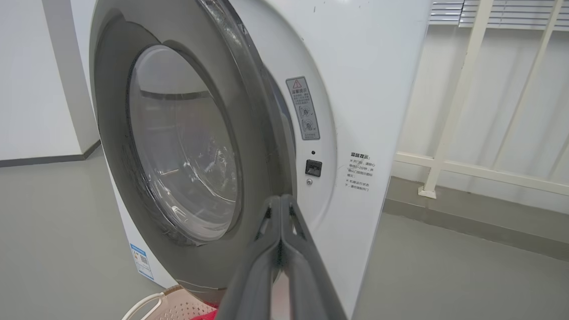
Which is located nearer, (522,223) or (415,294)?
(415,294)

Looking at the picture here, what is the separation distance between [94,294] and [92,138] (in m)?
1.45

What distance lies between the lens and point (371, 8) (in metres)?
0.26

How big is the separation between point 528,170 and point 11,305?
75.45 inches

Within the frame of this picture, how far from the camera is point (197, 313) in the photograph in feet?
1.73

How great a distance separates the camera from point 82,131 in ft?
5.31

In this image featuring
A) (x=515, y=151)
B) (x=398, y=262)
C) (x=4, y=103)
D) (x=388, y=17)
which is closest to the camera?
(x=388, y=17)

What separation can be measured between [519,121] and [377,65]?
1.18m

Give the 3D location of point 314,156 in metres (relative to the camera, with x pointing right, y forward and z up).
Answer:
(0.042, 0.351, 0.004)

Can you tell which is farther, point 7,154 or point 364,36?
point 7,154

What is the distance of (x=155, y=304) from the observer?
0.49 meters

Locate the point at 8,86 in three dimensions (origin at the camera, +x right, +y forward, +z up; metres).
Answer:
(-1.656, 1.375, 0.451)

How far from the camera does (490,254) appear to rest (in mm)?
919

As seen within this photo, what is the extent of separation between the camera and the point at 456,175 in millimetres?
1229

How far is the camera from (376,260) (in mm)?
843

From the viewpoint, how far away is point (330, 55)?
28.8 cm

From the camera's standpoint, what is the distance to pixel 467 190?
48.22 inches

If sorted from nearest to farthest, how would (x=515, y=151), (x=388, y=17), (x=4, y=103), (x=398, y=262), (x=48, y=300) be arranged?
1. (x=388, y=17)
2. (x=48, y=300)
3. (x=398, y=262)
4. (x=515, y=151)
5. (x=4, y=103)

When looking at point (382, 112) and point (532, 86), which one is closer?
point (382, 112)

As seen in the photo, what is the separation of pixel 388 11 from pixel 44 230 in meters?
1.32

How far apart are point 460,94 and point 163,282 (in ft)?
4.09

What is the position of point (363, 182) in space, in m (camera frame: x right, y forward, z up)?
(0.099, 0.311, -0.029)

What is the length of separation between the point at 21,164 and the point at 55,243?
1.26 m
